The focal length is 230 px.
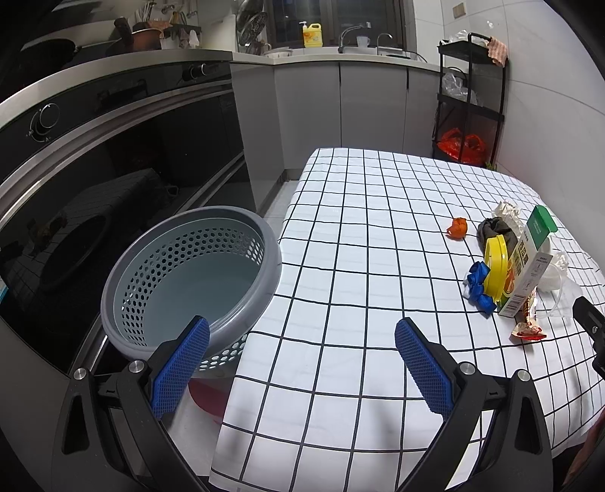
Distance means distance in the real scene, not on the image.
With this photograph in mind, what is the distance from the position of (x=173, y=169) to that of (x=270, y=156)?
2.373 feet

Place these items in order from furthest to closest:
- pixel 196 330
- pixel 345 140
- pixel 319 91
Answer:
pixel 345 140 > pixel 319 91 > pixel 196 330

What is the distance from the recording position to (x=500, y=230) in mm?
254

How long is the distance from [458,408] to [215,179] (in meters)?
0.756

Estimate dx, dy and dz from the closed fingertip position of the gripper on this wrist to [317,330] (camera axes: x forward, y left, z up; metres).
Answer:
(0.083, -0.014, -0.038)

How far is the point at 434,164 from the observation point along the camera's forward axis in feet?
1.646

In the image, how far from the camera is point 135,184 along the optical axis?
0.368 metres

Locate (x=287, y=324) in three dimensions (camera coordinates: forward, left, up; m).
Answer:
(0.220, 0.015, -0.069)

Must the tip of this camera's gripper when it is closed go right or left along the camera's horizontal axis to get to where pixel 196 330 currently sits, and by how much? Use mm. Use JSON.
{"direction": "left", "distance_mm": 47}

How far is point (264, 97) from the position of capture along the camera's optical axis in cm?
92.0

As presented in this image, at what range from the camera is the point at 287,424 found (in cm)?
14.7

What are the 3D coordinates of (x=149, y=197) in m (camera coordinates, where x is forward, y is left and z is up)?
(0.415, 0.333, 0.122)

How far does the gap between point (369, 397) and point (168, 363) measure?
6.22 inches

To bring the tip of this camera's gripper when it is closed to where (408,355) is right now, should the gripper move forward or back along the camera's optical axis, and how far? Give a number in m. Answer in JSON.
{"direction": "back", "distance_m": 0.038}

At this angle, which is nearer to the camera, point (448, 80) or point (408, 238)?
point (408, 238)

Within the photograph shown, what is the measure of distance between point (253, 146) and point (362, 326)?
90.9cm

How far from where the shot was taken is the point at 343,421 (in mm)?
145

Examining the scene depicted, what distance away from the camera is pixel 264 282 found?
0.773 feet

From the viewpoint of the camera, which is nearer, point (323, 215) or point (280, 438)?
point (280, 438)

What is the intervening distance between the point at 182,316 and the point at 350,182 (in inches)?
15.58

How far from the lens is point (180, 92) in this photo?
41.7 centimetres

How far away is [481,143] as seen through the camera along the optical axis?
2.263 ft

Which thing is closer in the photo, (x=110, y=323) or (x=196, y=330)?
(x=196, y=330)

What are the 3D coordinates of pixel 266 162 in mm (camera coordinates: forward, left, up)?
(1075, 181, 450)

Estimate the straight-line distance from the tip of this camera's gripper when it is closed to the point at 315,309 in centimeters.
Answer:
10.3

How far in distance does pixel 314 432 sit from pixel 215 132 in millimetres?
756

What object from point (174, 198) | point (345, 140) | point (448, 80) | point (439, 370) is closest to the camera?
point (439, 370)
